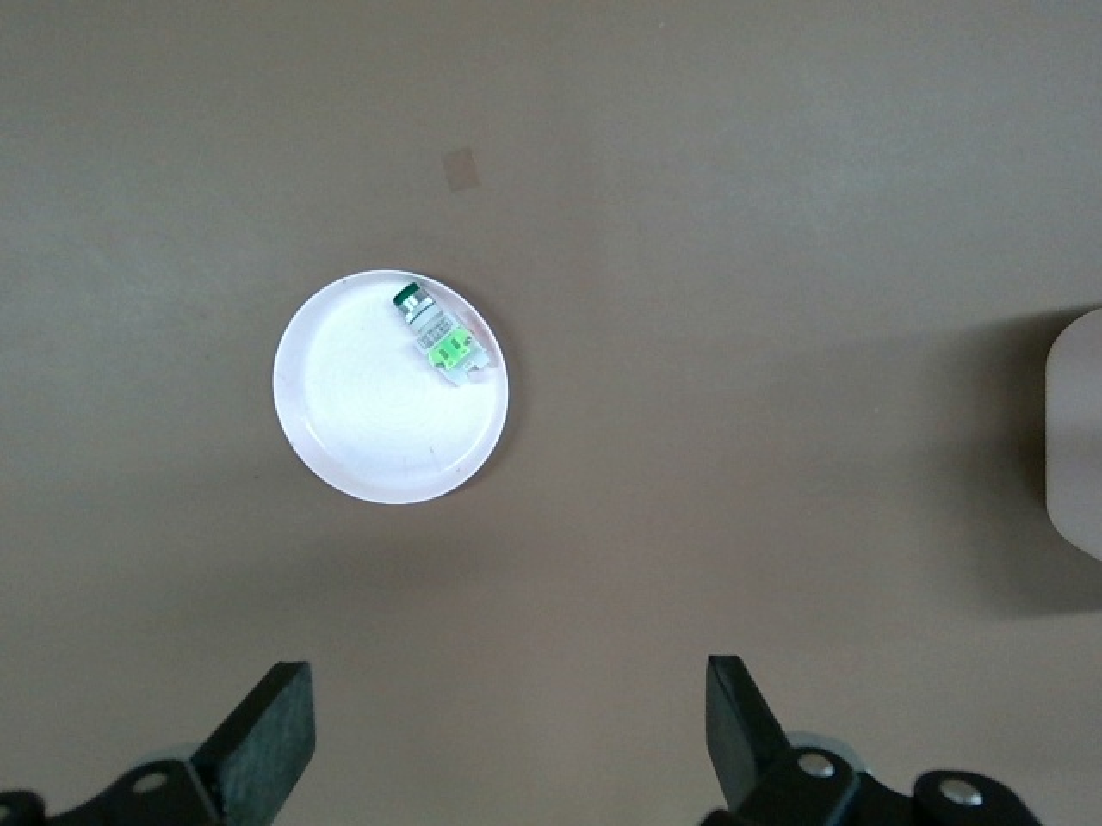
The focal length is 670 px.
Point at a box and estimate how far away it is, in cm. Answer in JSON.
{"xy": [1077, 432], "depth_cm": 48.7}
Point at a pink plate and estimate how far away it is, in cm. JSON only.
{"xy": [371, 455], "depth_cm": 54.9}
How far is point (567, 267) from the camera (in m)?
0.519
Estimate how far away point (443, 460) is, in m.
0.547
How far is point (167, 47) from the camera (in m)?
0.500
